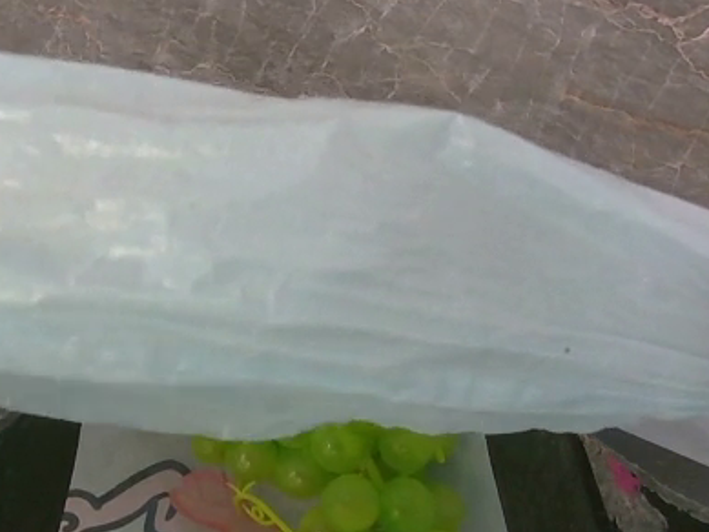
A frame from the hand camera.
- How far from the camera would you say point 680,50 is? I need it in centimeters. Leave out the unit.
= 27.2
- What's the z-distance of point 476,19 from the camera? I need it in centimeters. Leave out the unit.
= 28.5
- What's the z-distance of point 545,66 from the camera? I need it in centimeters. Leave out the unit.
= 27.8
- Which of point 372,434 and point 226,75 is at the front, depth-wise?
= point 372,434
